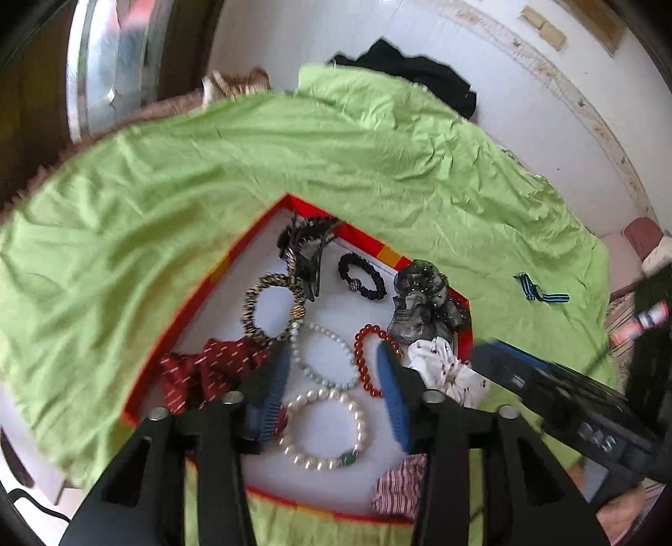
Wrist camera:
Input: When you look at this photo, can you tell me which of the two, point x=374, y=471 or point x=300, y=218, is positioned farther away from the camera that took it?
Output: point x=300, y=218
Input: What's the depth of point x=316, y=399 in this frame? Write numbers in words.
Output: nineteen centimetres
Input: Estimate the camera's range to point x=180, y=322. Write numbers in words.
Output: sixteen centimetres
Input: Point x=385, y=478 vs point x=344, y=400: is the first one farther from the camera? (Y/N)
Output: N
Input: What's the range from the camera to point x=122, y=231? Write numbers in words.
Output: eighteen centimetres
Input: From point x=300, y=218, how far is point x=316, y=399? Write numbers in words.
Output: nineteen centimetres
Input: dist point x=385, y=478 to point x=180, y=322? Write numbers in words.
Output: nineteen centimetres
